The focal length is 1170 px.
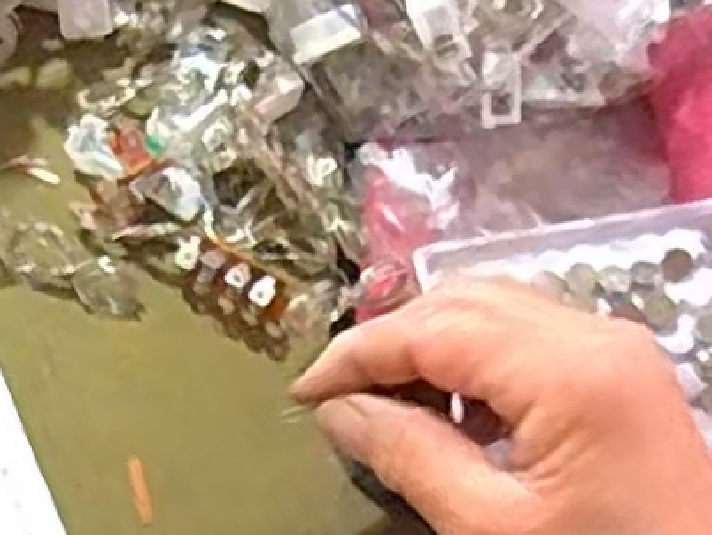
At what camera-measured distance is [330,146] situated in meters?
0.446

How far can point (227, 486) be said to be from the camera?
388 mm

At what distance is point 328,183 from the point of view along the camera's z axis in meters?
0.435

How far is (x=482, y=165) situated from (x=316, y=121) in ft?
0.212

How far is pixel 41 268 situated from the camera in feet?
1.315

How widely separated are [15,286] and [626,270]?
21.6 cm

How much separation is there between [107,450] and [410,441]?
0.386 feet

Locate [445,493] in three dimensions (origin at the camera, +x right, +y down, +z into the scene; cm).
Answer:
(2.3, 5.9, 30.7)

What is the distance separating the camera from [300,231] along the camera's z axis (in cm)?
42.7

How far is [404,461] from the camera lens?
31.8cm

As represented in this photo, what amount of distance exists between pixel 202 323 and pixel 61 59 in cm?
12.6

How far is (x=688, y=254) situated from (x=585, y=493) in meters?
0.162

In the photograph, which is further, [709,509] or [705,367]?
[705,367]

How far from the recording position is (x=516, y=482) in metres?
0.302

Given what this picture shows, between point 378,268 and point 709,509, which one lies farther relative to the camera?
point 378,268

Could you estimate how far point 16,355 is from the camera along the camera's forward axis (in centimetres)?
39.0

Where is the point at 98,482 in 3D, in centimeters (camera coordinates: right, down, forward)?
(-8.5, 7.1, 37.7)

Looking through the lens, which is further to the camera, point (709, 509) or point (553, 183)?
point (553, 183)

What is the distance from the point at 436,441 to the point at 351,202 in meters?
0.135

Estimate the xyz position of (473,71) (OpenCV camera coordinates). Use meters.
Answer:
(0.040, -0.068, 0.414)

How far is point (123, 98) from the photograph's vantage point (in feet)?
1.441
